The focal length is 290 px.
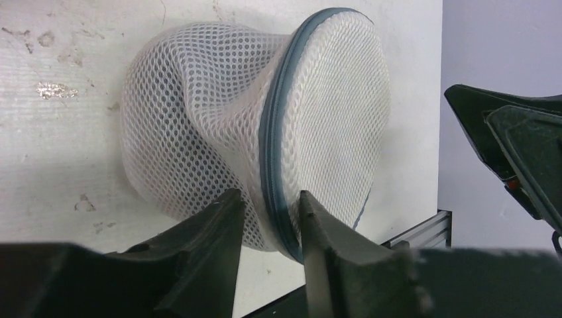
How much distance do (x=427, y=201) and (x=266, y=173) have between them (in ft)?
1.849

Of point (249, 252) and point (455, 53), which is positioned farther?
point (455, 53)

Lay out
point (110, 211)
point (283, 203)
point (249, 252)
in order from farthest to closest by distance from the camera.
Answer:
point (249, 252) > point (110, 211) > point (283, 203)

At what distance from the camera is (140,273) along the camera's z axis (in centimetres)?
4.5

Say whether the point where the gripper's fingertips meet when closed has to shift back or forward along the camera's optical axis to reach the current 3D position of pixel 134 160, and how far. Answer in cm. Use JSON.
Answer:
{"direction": "forward", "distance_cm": 2.1}

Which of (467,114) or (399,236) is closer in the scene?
(467,114)

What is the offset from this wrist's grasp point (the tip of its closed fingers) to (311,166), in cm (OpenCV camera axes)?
(2.2, -1.5, 0.5)

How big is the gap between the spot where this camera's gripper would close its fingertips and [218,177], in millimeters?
30

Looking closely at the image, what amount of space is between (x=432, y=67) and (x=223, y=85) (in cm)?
54.3

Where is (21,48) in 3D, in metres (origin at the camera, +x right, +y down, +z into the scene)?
(-0.160, -0.071, 0.176)

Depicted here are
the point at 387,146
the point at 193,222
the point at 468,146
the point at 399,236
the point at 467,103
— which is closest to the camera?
the point at 193,222

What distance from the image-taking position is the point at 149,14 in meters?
0.222

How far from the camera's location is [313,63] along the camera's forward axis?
13.3 centimetres

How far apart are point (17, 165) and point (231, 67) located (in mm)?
151

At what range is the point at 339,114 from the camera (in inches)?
6.58

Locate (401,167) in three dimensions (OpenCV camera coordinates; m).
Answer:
(0.216, 0.009, 0.504)

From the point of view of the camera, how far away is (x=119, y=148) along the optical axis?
215 millimetres

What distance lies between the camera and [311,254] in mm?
92

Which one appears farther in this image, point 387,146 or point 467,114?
point 387,146

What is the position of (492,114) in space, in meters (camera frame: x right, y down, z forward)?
(0.121, -0.027, 0.161)

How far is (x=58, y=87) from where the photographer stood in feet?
0.620

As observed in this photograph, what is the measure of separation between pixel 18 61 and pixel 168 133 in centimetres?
11.2

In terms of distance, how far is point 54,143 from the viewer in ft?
0.622

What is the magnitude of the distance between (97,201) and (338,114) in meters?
0.182

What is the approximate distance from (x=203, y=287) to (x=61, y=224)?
0.175 metres

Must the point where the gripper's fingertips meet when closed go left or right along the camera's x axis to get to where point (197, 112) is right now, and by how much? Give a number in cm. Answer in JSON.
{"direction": "left", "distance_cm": 3.6}

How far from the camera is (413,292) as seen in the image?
3.0 centimetres
